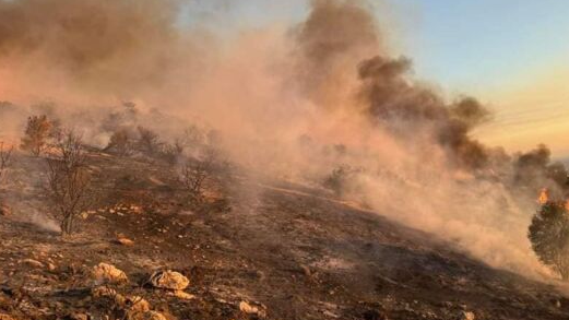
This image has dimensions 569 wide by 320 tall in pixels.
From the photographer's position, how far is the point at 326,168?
41.9m

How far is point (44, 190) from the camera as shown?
21.6 meters

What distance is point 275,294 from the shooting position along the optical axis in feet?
46.4

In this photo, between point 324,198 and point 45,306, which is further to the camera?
point 324,198

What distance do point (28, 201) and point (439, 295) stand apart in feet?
51.9

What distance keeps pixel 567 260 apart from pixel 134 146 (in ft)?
94.6

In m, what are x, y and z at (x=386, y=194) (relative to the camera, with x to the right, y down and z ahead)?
(7.02, 2.41, 34.32)

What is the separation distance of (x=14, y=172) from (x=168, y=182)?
7.11 metres

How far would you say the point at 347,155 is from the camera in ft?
150

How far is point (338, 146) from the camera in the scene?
156 feet

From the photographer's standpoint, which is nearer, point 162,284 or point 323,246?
point 162,284

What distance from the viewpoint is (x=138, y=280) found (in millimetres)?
13270

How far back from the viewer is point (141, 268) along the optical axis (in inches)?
570

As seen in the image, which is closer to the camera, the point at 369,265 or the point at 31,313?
the point at 31,313

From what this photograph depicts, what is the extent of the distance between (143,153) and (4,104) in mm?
18246

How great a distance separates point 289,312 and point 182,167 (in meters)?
19.8

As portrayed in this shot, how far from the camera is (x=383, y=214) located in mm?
29685

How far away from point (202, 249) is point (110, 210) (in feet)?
17.1

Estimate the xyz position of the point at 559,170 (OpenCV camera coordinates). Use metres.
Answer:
(30.28, 1.22, 53.73)

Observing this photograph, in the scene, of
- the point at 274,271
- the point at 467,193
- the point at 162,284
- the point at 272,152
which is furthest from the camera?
the point at 272,152

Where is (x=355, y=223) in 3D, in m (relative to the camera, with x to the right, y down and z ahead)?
(3.58, 3.18, 25.11)

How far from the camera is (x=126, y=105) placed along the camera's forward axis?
54123 millimetres

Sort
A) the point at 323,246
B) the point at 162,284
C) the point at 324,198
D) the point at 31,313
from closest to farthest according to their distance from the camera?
the point at 31,313
the point at 162,284
the point at 323,246
the point at 324,198
